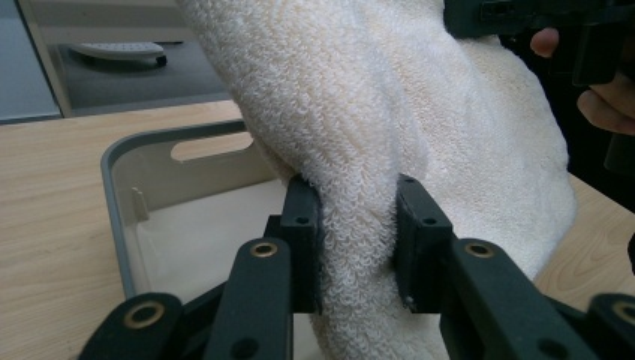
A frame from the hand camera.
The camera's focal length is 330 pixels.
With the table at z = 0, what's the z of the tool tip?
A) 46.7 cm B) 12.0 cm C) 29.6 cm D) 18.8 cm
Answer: D)
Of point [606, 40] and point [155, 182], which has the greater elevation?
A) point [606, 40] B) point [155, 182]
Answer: A)
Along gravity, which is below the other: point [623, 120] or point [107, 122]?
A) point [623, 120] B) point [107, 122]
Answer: B)
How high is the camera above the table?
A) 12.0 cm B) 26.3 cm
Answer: B)
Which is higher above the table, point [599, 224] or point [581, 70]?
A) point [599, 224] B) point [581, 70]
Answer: B)
